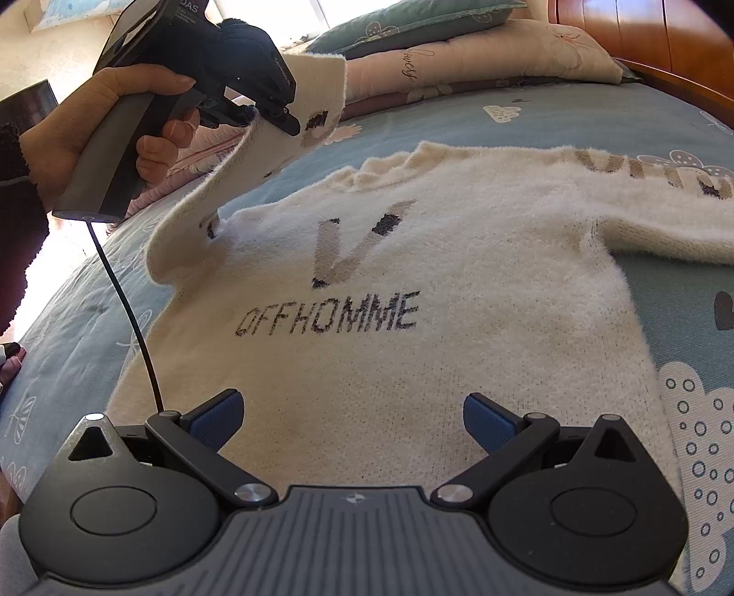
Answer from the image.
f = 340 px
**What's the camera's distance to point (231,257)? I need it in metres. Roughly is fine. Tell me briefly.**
In camera coordinates, point (231,257) has a depth of 0.39 metres.

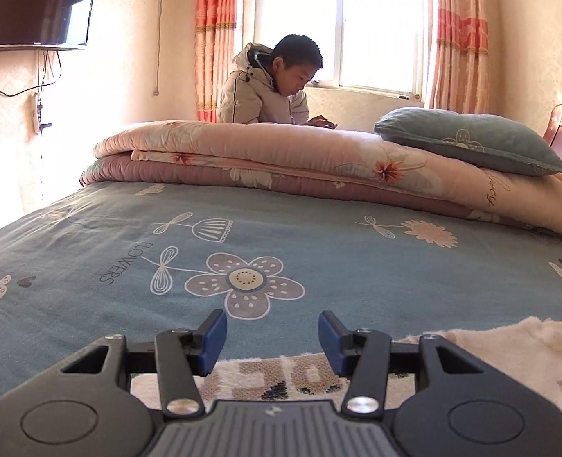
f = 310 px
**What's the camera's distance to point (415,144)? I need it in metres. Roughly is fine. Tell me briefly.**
In camera coordinates, point (415,144) has a depth of 0.86 metres.

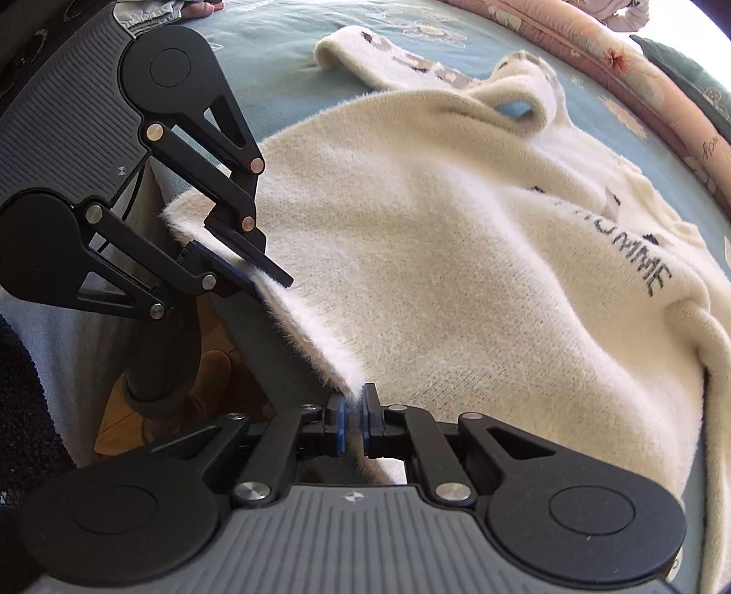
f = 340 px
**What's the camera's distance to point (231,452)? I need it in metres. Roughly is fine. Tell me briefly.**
In camera coordinates, point (231,452) has a depth of 0.07 metres.

